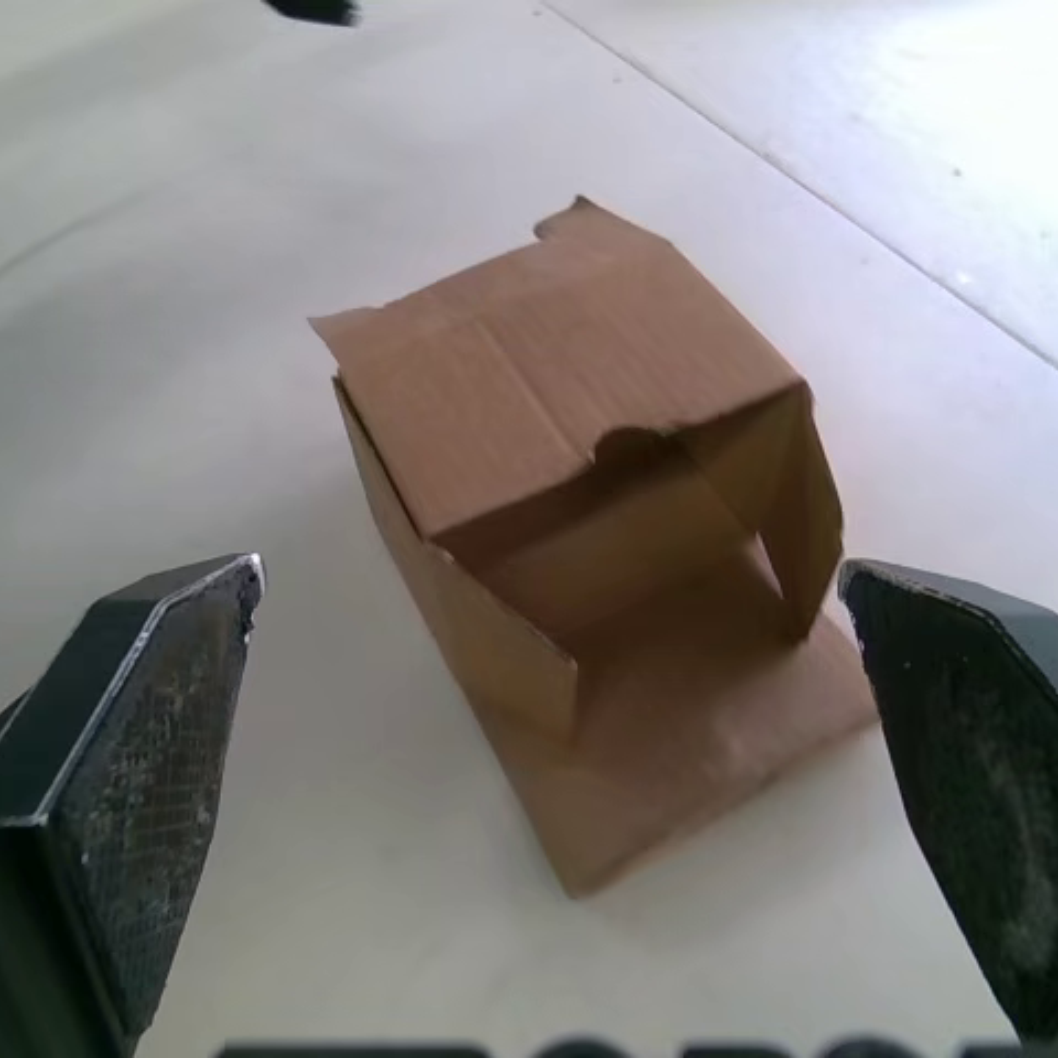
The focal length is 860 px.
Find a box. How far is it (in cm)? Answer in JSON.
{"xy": [587, 446], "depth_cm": 18.3}
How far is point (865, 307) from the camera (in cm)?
30.0
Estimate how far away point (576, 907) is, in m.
0.19
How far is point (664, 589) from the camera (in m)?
0.23
